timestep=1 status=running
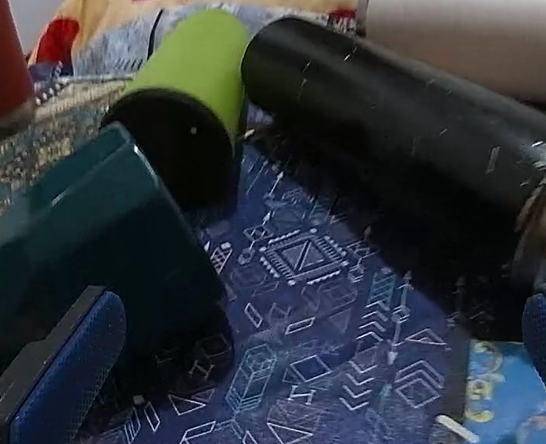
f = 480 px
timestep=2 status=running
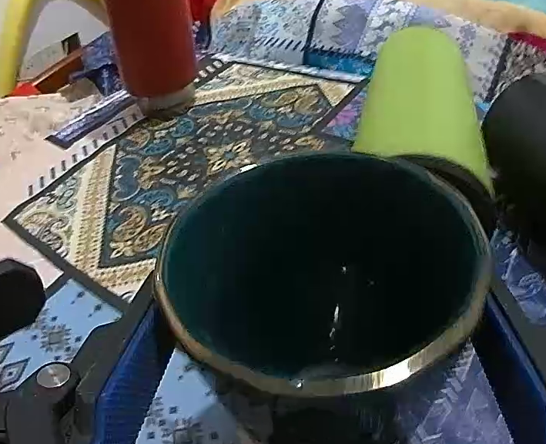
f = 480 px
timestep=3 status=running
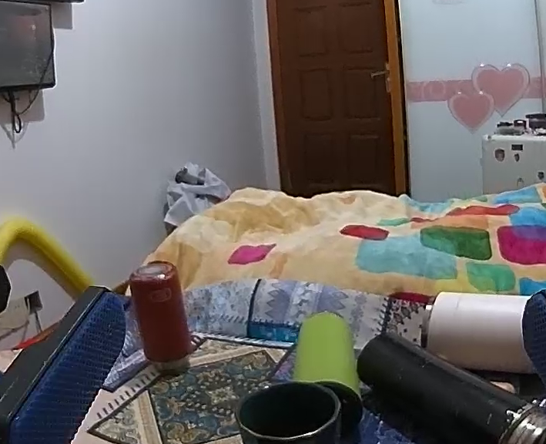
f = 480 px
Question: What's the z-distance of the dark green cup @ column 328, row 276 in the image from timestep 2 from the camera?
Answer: 151 millimetres

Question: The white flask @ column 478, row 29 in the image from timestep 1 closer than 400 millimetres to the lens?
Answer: yes

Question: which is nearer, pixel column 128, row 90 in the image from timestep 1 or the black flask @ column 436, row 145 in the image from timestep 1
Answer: the black flask @ column 436, row 145 in the image from timestep 1

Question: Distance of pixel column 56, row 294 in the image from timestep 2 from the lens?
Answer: 220 millimetres

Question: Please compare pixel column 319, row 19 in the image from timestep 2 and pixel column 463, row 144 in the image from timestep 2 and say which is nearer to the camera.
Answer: pixel column 463, row 144 in the image from timestep 2

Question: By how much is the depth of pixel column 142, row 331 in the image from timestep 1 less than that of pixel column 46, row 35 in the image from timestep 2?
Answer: 1067 millimetres

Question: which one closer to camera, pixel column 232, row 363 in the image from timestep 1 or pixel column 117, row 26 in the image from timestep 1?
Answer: pixel column 232, row 363 in the image from timestep 1

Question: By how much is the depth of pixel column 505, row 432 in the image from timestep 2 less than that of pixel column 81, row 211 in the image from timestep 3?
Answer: 1568 millimetres

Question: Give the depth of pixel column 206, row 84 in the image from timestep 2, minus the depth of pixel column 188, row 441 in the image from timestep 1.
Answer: 241 millimetres

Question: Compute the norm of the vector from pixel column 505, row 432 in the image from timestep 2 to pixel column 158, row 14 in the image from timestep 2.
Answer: 304 millimetres

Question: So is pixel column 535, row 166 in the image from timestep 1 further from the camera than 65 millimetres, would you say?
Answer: yes

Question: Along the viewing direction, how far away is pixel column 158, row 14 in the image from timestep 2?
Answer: 291 millimetres

